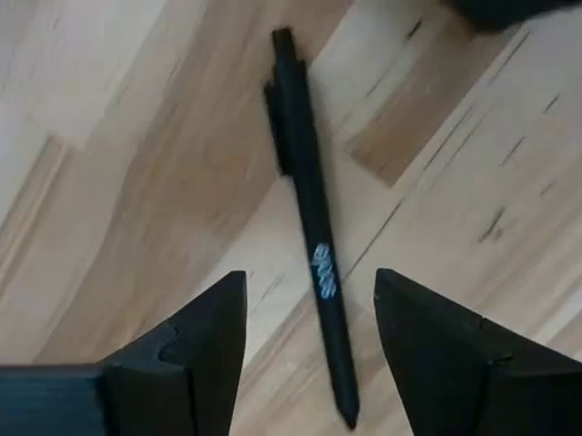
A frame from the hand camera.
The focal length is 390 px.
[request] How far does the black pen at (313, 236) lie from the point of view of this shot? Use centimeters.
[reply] about 12.9 centimeters
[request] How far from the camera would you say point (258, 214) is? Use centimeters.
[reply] about 13.0 centimeters
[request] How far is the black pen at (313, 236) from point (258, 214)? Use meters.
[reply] about 0.019 meters
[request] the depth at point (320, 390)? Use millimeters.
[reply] about 153 millimeters
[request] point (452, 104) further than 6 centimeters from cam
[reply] yes
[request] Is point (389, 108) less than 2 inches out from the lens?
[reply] no
